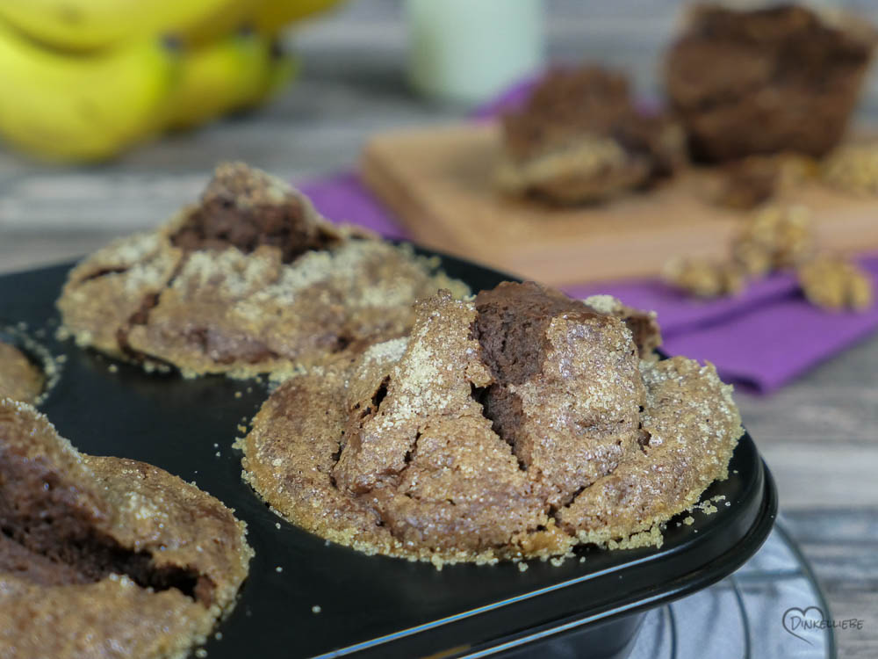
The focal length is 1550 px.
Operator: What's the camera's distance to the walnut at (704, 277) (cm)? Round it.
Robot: The camera is 46 cm from the walnut at (704, 277).
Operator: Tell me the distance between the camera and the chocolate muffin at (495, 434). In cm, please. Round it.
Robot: Looks like 30 cm.
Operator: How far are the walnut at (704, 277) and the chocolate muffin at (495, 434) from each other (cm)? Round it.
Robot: Looks like 17 cm.
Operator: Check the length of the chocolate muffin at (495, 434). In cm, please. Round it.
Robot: close to 10 cm
